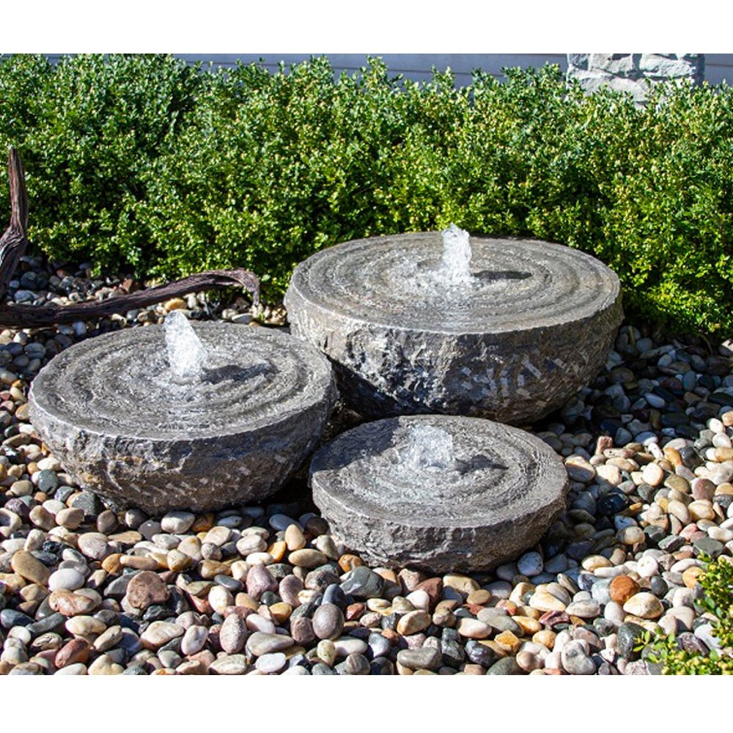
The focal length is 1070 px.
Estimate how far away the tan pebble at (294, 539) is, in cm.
339.5
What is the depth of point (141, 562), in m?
3.301
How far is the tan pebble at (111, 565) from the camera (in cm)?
329.9
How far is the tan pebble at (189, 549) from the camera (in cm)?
337.1
